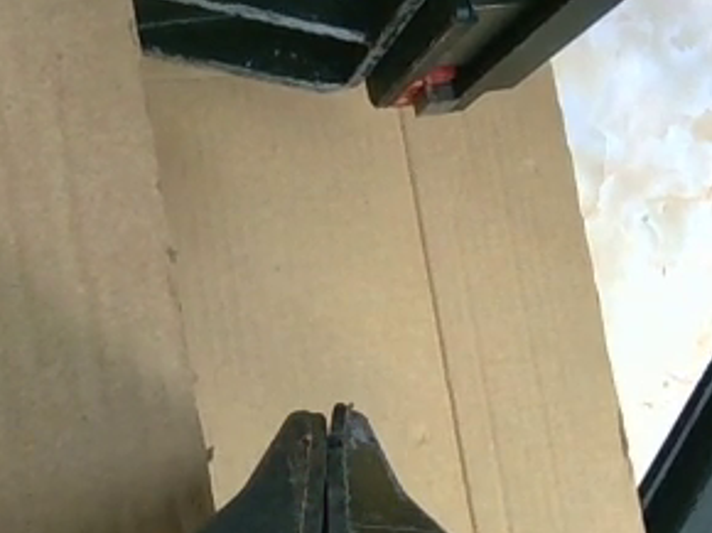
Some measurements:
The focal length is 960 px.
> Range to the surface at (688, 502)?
30.1 cm
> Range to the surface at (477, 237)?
26.9 cm
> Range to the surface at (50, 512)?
12.4 cm
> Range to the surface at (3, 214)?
12.6 cm
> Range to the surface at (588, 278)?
28.4 cm
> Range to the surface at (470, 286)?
26.7 cm
